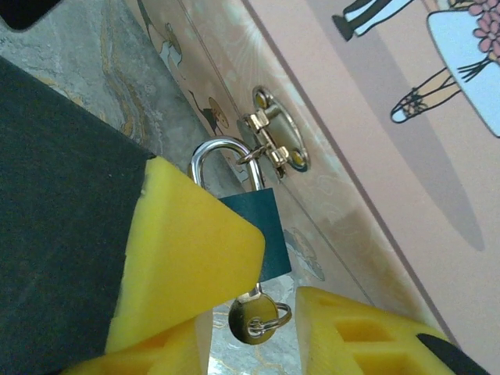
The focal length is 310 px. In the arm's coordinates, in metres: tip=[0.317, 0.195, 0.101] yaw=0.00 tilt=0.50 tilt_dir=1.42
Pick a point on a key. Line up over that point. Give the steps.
Key: at (251, 316)
Spot straight below the gripper: (254, 303)
Offset right in the picture ≈ -0.001 m
Offset up in the picture ≈ -0.003 m
Picture right, in the arm's axes = (cos(yaw), sin(yaw)) = (cos(0.00), sin(0.00)) = (1.000, 0.000)
Picture up, in the arm's axes = (-sin(yaw), cos(yaw)) = (0.000, 1.000)
Move = offset right × picture right + offset up × picture up = -0.001 × (1.000, 0.000) + (-0.003) × (0.000, 1.000) = (-0.001, -0.003) m
Goal = tip + move = (0.317, 0.195) + (-0.001, -0.003) = (0.316, 0.192) m
Distance to move = √((-0.001)² + (-0.003)²) = 0.003 m
Lined up before the move (within 0.02 m)? 0.003 < 0.02, so yes
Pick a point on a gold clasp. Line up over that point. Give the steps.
Gold clasp: at (275, 141)
Spot straight below the gripper: (254, 303)
Offset right in the picture ≈ 0.006 m
Offset up in the picture ≈ 0.048 m
Picture right, in the arm's axes = (cos(yaw), sin(yaw)) = (cos(0.00), sin(0.00)) = (1.000, 0.000)
Picture up, in the arm's axes = (-sin(yaw), cos(yaw)) = (0.000, 1.000)
Move = offset right × picture right + offset up × picture up = 0.006 × (1.000, 0.000) + 0.048 × (0.000, 1.000) = (0.006, 0.048) m
Goal = tip + move = (0.317, 0.195) + (0.006, 0.048) = (0.323, 0.243) m
Distance to move = √(0.006² + 0.048²) = 0.048 m
Lined up before the move (within 0.02 m)? 0.048 ≥ 0.02, so no
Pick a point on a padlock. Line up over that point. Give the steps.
Padlock: at (266, 231)
Spot straight below the gripper: (254, 303)
Offset right in the picture ≈ 0.004 m
Offset up in the picture ≈ 0.022 m
Picture right, in the arm's axes = (cos(yaw), sin(yaw)) = (cos(0.00), sin(0.00)) = (1.000, 0.000)
Picture up, in the arm's axes = (-sin(yaw), cos(yaw)) = (0.000, 1.000)
Move = offset right × picture right + offset up × picture up = 0.004 × (1.000, 0.000) + 0.022 × (0.000, 1.000) = (0.004, 0.022) m
Goal = tip + move = (0.317, 0.195) + (0.004, 0.022) = (0.321, 0.217) m
Distance to move = √(0.004² + 0.022²) = 0.022 m
Lined up before the move (within 0.02 m)? 0.022 ≥ 0.02, so no
